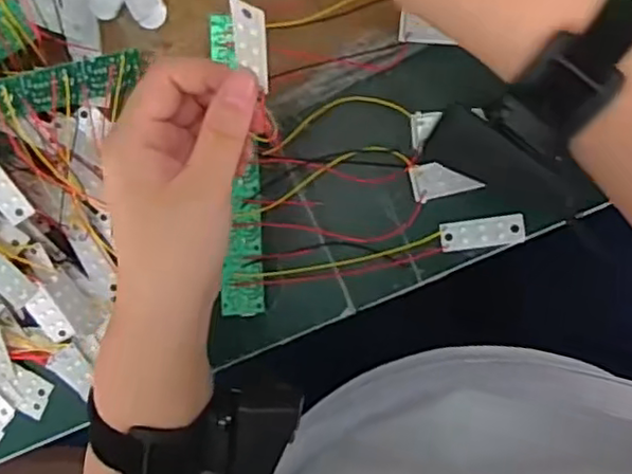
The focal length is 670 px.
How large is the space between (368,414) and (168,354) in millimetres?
148

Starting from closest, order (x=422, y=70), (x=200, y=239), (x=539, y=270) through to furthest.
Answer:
(x=200, y=239)
(x=422, y=70)
(x=539, y=270)

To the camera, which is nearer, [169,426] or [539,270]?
[169,426]

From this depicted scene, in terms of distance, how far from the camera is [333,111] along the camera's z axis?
39.2 centimetres

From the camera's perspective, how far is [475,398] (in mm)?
391

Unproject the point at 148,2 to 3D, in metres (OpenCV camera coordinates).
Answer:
(-0.101, -0.142, 0.400)

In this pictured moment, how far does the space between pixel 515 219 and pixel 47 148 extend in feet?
0.907

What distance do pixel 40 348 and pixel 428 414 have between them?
24.8cm

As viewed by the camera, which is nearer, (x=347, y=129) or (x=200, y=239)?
(x=200, y=239)

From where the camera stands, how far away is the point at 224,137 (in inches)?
11.46

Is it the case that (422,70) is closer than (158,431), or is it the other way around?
(158,431)

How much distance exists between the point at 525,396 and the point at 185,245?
22.1 cm

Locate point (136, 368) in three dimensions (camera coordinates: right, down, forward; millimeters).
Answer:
(-85, 62, 311)

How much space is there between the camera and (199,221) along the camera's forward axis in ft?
0.954

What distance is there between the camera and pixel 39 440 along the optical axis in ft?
1.424

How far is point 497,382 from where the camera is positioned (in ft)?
1.345

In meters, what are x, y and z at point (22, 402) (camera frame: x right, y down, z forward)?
(-0.192, 0.109, 0.429)

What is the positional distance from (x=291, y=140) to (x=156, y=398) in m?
0.168

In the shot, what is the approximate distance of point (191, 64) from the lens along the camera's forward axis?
300 mm

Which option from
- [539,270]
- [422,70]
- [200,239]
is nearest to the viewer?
[200,239]

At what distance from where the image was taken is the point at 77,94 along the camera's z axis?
0.384 meters

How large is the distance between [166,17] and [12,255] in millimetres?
171

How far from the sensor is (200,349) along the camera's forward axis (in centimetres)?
32.5
